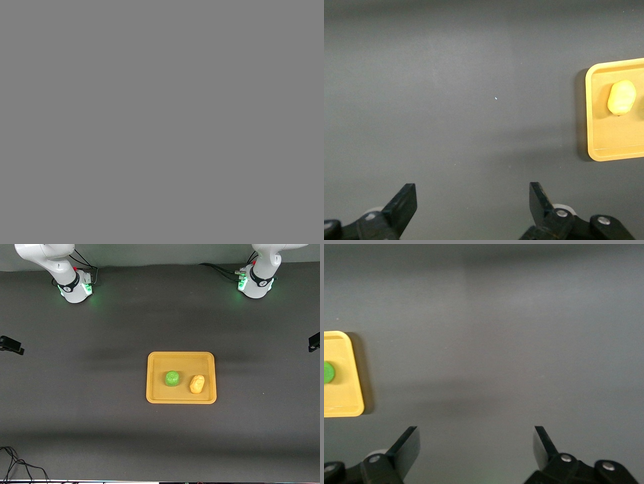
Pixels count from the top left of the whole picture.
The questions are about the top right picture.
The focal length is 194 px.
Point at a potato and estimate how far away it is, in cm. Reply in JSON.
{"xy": [621, 97], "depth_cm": 47.5}
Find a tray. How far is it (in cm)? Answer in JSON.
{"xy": [617, 140], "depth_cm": 54.4}
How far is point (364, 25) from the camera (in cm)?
51.0
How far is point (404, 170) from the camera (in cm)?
57.4
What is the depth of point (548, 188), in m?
0.576
